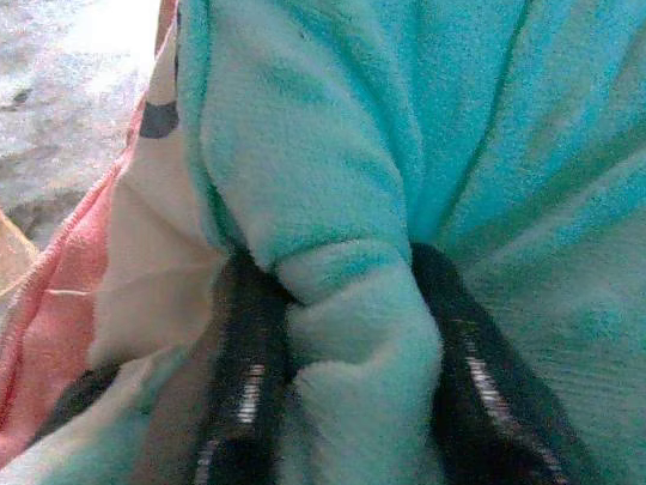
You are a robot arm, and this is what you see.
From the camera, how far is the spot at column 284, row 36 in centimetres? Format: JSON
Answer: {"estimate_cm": 7.8}
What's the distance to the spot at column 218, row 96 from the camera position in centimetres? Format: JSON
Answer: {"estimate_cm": 7.8}
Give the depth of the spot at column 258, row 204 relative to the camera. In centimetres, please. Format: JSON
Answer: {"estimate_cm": 7.5}
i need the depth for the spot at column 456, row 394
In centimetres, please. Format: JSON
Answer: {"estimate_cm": 6.1}
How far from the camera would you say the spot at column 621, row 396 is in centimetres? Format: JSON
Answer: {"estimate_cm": 7.1}
